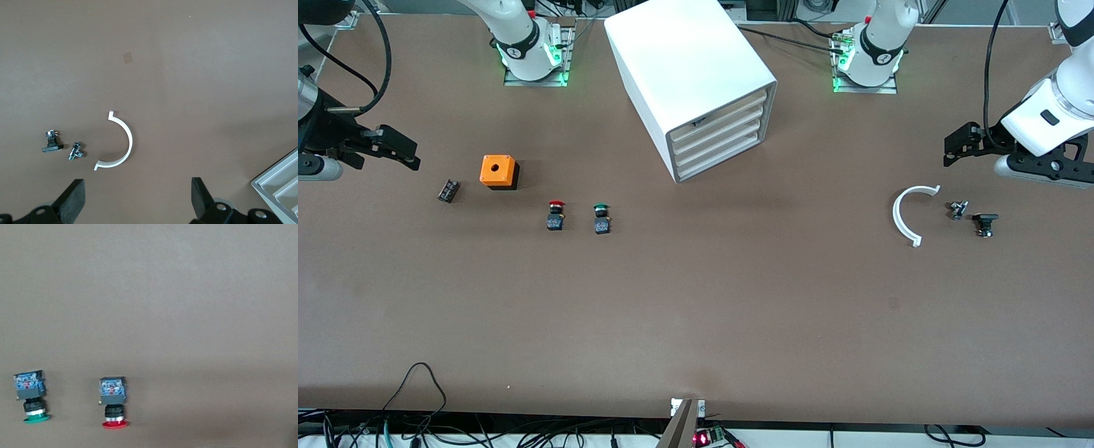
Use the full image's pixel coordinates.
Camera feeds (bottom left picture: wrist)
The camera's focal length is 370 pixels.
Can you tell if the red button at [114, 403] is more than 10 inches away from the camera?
Yes.

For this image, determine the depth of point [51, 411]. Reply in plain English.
Point [51, 411] is at a depth of 61.6 centimetres.

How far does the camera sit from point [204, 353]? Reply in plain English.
The distance from the camera to point [204, 353] is 57.9 centimetres.

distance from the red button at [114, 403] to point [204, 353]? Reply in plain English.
As the crow flies, the red button at [114, 403] to point [204, 353] is 15.8 centimetres.

